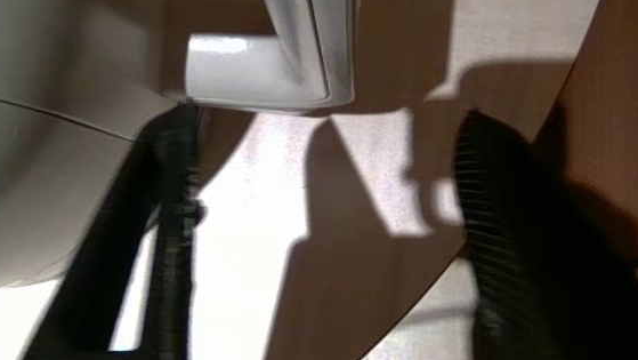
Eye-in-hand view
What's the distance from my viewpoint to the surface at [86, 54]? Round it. Roughly 0.12 meters.
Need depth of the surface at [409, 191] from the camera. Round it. About 0.23 meters.
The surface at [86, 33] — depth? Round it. The depth is 0.12 meters.
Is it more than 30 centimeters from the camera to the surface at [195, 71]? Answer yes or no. No.
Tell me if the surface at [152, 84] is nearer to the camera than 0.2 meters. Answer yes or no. Yes.
